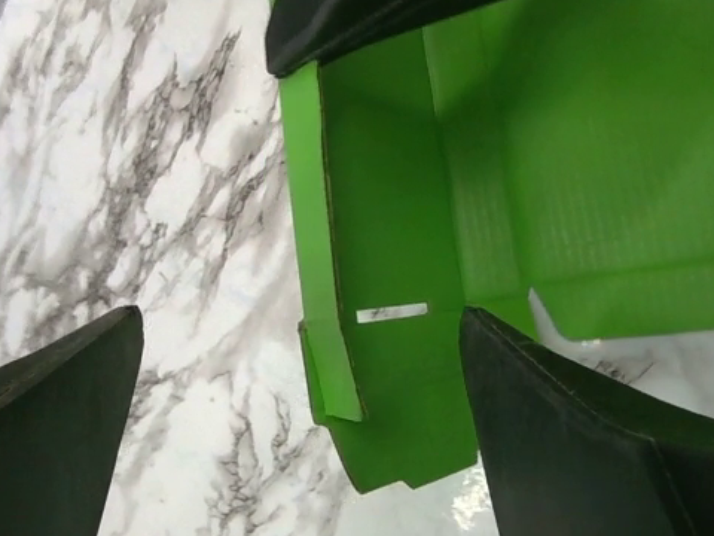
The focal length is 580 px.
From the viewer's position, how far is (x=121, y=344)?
13.2cm

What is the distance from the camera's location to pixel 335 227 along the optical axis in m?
0.173

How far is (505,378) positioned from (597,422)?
37 mm

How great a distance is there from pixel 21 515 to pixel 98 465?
31 millimetres

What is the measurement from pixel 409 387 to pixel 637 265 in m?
0.087

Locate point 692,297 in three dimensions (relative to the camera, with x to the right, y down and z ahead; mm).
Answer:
(107, 9, 191)

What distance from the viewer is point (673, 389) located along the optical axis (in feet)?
0.642

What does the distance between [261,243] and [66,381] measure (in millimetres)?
204

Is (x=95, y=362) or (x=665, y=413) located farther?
(x=95, y=362)

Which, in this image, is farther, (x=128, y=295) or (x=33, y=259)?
(x=33, y=259)

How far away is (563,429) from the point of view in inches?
3.52

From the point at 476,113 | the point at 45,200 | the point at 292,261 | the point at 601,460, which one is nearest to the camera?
the point at 601,460

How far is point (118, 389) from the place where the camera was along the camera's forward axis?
0.130 m

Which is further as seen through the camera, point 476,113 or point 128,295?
point 128,295

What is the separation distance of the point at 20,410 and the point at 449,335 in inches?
5.38

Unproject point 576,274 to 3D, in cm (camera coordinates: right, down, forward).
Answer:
(7.6, 0.2, 20.6)

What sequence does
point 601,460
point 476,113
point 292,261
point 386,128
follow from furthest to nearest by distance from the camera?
1. point 292,261
2. point 476,113
3. point 386,128
4. point 601,460

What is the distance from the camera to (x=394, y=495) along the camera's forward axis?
0.818 feet

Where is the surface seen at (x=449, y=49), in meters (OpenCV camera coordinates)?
(0.035, -0.083, 0.220)

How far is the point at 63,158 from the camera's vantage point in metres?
0.431

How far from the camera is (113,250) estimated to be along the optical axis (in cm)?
38.1

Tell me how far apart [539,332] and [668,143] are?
7.7 centimetres

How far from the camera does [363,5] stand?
132 millimetres
